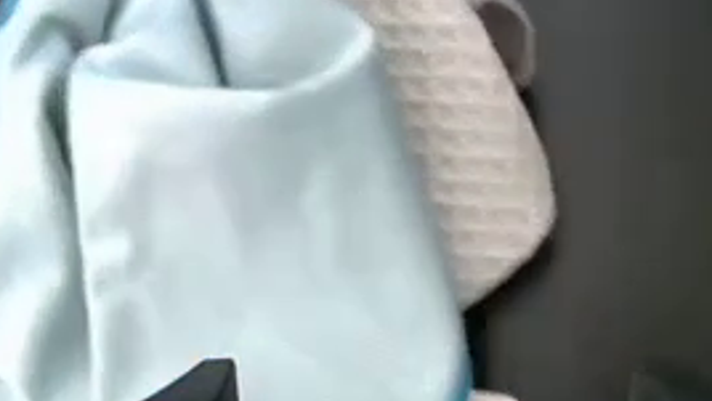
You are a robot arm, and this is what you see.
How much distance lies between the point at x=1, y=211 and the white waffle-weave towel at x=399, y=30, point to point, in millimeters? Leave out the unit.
126
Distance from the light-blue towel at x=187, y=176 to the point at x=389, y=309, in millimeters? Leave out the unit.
60
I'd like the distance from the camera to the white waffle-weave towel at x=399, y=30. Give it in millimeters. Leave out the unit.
227
